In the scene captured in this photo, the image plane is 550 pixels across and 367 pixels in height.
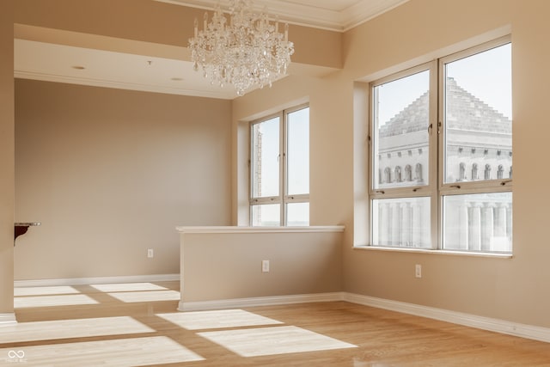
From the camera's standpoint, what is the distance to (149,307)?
18.4ft

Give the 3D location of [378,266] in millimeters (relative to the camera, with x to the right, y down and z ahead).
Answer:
(1009, 804, 5656)

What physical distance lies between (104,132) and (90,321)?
3.67 metres

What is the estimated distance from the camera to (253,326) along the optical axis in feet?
15.2

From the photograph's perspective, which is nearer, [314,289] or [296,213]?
[314,289]

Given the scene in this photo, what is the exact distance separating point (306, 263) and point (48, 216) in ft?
11.8

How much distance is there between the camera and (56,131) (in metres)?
7.63

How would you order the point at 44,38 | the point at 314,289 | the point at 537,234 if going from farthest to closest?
the point at 314,289
the point at 44,38
the point at 537,234

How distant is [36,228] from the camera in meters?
7.46

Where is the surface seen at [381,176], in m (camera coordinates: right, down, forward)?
(1.08, -0.07, 5.93)

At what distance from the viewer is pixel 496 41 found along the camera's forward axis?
15.2 feet

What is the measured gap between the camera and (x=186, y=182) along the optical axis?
8.46 m

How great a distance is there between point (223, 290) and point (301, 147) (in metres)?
2.48

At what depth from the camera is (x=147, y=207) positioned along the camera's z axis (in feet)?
26.7

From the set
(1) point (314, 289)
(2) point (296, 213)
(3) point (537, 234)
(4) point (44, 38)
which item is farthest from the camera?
(2) point (296, 213)

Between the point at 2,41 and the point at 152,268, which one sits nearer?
the point at 2,41

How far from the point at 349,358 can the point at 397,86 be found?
10.2 ft

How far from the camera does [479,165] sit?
4758 millimetres

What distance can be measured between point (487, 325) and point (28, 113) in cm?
603

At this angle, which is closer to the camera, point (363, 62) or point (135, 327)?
point (135, 327)

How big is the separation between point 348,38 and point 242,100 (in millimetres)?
2724

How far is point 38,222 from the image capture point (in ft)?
24.4

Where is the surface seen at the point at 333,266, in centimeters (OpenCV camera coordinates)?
(63, 89, 617)
